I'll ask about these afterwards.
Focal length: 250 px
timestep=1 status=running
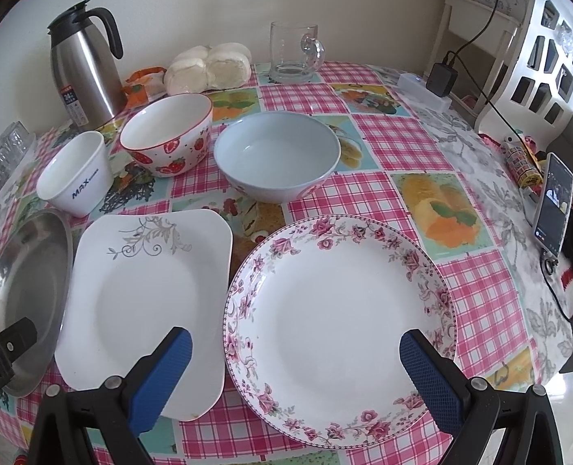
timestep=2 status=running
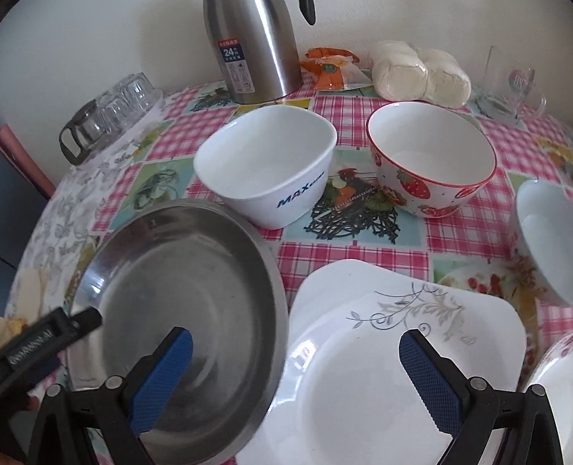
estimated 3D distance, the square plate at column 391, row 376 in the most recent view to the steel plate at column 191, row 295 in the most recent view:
17 cm
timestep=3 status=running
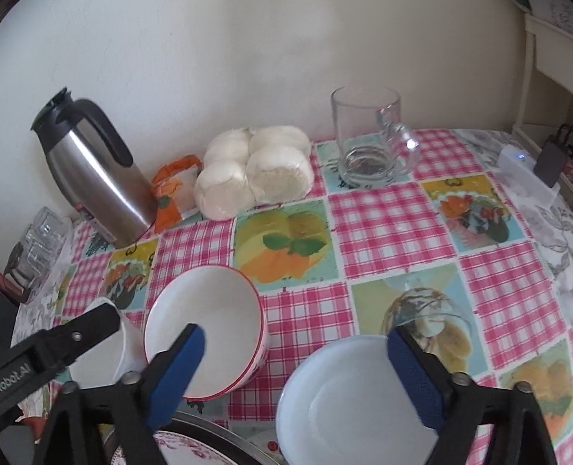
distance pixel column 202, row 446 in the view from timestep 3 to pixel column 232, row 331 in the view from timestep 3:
10 cm
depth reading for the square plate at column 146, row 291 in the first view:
19 cm
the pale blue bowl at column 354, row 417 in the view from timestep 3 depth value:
14 cm
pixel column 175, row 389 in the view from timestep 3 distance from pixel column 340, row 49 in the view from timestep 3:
44 cm
